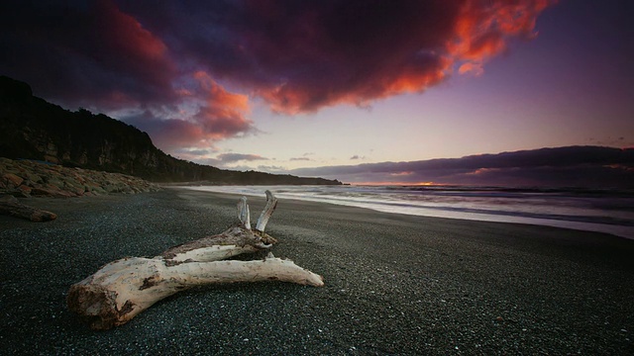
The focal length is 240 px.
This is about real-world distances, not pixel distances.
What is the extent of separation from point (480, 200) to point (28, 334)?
87.8 feet

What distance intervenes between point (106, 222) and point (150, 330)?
5313 millimetres

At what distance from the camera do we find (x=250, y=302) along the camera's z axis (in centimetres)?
265

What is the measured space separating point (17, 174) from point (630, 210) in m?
30.5

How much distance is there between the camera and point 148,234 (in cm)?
513

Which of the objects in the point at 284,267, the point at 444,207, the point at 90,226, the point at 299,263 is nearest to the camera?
the point at 284,267

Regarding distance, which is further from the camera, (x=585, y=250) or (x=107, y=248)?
(x=585, y=250)

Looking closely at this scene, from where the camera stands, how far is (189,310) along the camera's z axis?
2.46m

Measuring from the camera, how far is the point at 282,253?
4.49 metres

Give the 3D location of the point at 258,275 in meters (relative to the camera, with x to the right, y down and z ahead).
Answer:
(-0.73, 1.22, 2.96)

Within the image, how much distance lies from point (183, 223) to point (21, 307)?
4.14 metres

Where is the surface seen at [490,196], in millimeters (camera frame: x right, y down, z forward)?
(20302, 2140, 27703)

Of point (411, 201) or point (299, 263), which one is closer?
point (299, 263)

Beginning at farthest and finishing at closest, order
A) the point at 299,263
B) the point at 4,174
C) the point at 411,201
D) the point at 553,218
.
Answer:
the point at 411,201 > the point at 553,218 > the point at 4,174 > the point at 299,263

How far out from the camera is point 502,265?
4.43 metres

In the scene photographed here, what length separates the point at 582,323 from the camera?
2.62 metres

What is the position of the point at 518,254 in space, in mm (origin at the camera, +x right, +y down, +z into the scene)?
(4458, 1698, 5246)

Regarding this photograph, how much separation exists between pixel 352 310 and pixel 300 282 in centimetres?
77

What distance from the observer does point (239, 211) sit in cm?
491

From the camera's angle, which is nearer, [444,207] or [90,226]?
[90,226]

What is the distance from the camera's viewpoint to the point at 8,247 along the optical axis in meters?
3.78

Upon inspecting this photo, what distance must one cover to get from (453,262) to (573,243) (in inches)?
193

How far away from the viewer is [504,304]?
2939mm
